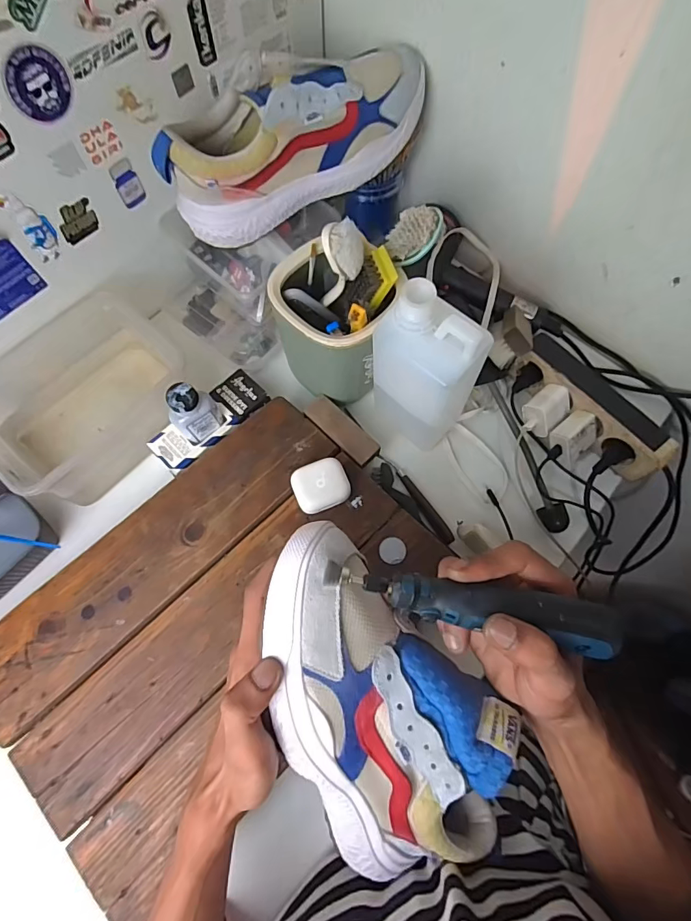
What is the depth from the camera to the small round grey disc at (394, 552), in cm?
44.9
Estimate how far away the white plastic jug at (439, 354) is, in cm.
43.5
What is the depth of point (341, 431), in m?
0.49
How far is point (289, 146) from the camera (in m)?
0.41
